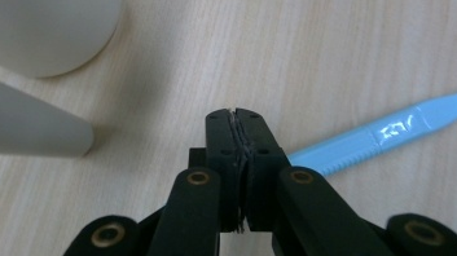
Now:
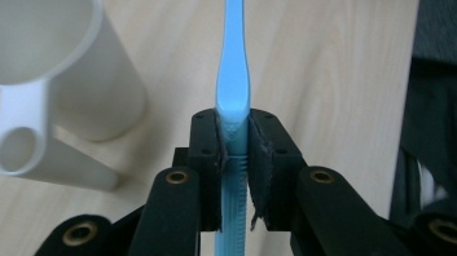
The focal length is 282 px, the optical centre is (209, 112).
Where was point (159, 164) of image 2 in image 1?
[160, 107]
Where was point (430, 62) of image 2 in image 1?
out of view
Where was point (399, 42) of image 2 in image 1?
out of view
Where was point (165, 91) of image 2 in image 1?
out of view
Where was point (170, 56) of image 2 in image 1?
out of view
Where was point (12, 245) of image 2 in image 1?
out of view
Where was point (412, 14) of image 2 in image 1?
out of view
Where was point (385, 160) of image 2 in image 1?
out of view
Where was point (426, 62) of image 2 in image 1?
out of view
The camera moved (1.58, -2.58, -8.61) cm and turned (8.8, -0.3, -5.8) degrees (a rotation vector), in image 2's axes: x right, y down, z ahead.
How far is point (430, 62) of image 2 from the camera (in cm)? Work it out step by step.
In image 1: out of view, so can't triangulate
Estimated depth: about 35.7 cm
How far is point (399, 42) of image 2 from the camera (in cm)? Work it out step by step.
In image 1: out of view, so can't triangulate
Estimated depth: about 23.3 cm
